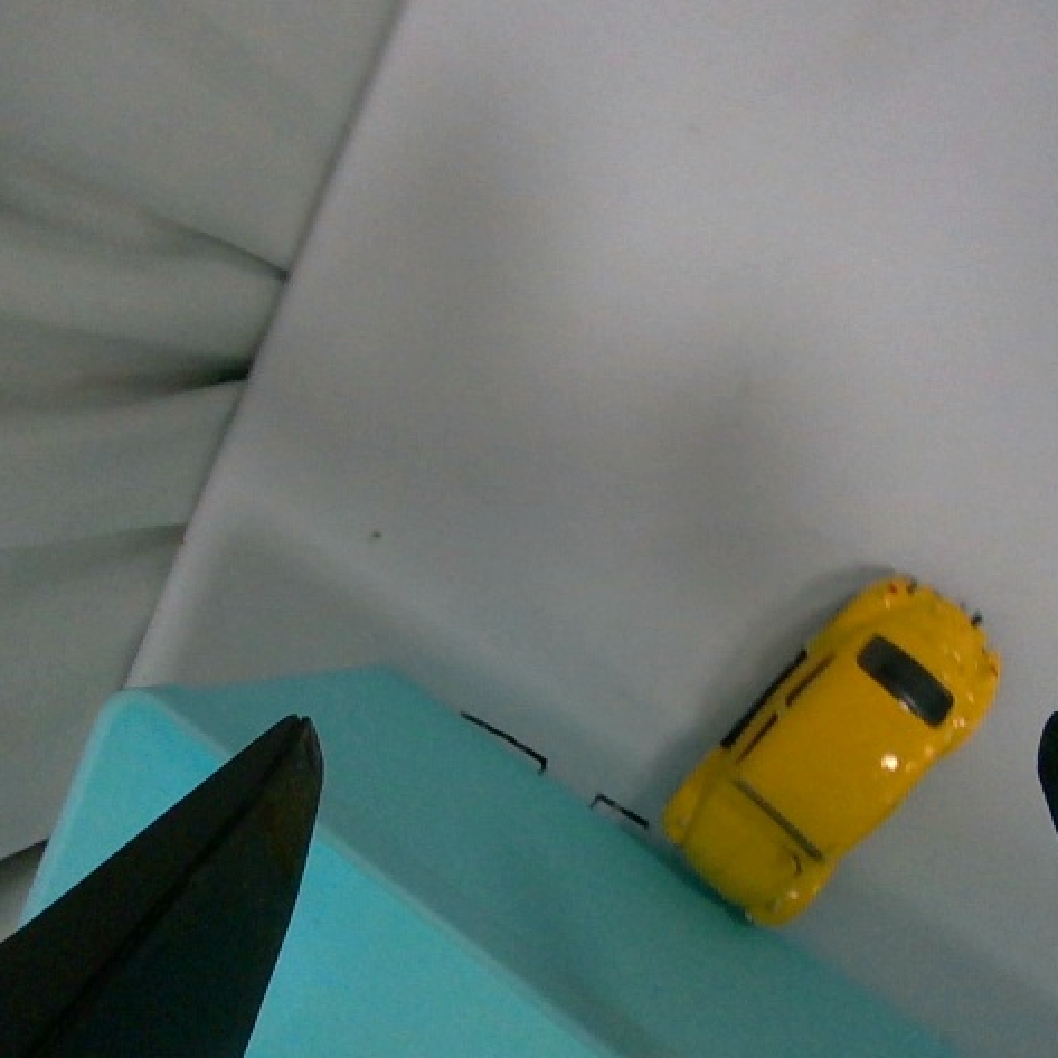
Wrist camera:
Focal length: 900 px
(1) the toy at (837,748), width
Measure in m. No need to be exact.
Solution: It's about 0.04 m across.
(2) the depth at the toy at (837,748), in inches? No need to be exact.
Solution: I'd estimate 9 in.
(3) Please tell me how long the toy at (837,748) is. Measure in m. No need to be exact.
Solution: Roughly 0.10 m.
